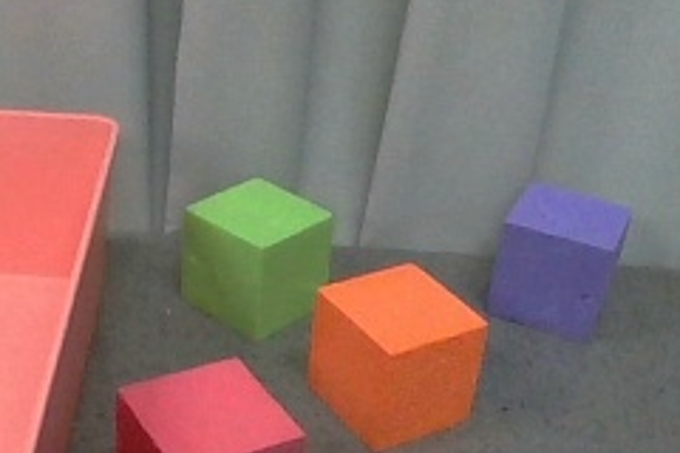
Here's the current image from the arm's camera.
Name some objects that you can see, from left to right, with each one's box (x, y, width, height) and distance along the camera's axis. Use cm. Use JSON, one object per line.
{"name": "green cube", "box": [181, 178, 153, 162], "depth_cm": 61.2}
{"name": "orange cube", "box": [309, 263, 178, 190], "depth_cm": 52.9}
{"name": "purple cube", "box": [490, 184, 142, 156], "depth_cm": 63.2}

